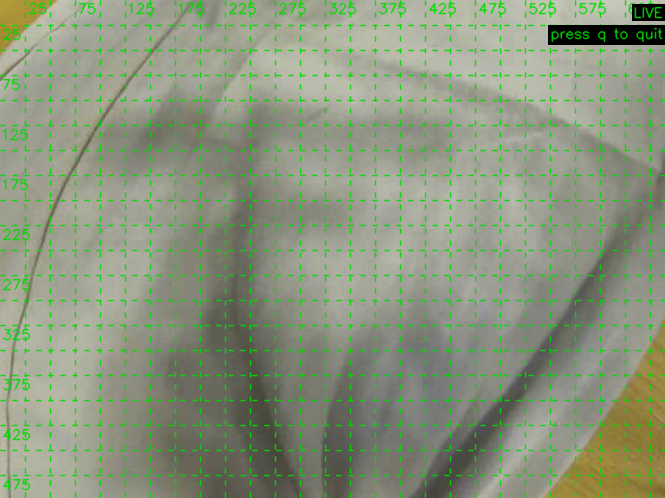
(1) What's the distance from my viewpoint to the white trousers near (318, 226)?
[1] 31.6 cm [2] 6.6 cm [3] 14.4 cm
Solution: 3
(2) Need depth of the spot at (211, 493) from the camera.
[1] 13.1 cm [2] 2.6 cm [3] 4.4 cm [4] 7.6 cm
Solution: 1
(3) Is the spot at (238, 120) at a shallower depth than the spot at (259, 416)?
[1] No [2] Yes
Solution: 1
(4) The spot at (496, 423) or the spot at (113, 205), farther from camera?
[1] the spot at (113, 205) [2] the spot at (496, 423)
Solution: 1
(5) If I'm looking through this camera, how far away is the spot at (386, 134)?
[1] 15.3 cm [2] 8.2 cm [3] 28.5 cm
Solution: 1
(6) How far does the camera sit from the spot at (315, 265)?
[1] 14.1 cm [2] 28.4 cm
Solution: 1
